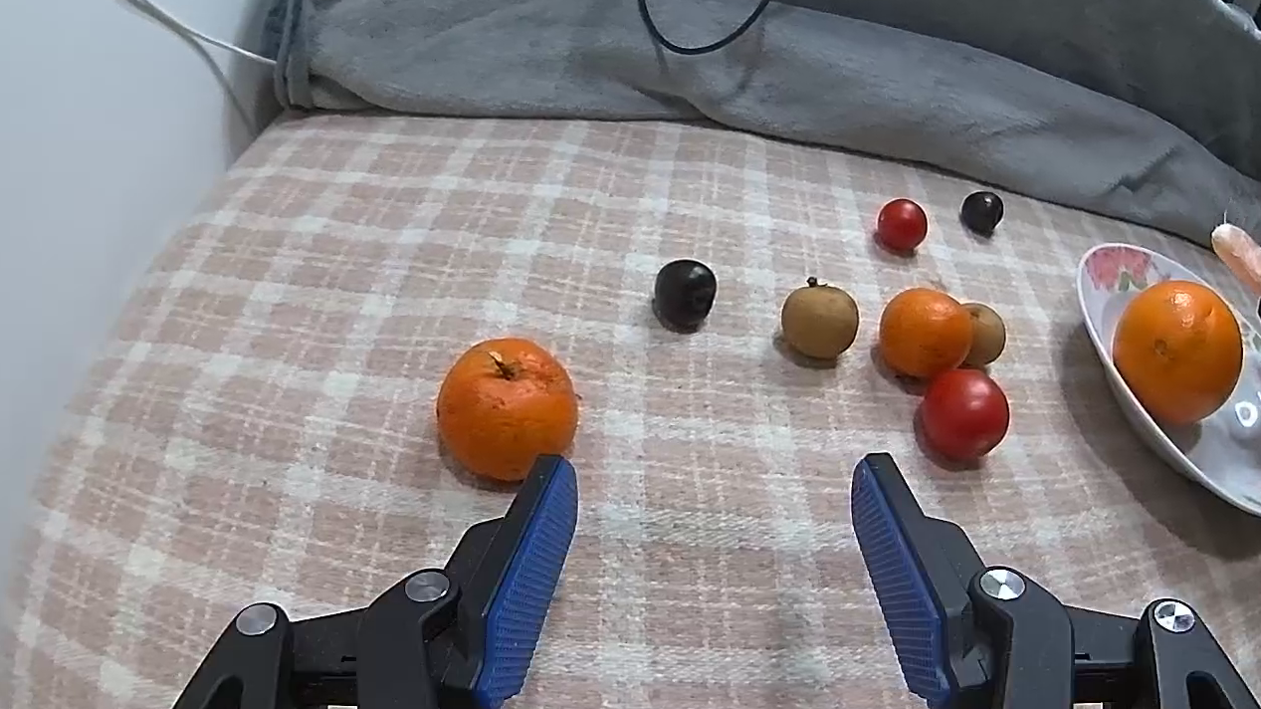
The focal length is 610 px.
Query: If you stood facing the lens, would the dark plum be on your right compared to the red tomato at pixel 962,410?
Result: yes
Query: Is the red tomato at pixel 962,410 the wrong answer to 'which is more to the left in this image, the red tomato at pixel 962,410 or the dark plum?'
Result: yes
